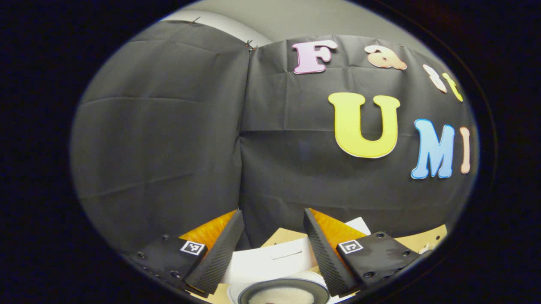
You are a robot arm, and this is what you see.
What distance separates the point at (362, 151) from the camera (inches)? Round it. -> 20 in.
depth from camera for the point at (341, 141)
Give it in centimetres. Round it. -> 56 cm.
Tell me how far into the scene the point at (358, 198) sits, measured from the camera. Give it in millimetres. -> 519 mm.
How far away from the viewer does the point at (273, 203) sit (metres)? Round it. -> 0.73 m.
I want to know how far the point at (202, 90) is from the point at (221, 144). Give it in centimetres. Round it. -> 35 cm.
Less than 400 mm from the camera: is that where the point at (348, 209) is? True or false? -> False.
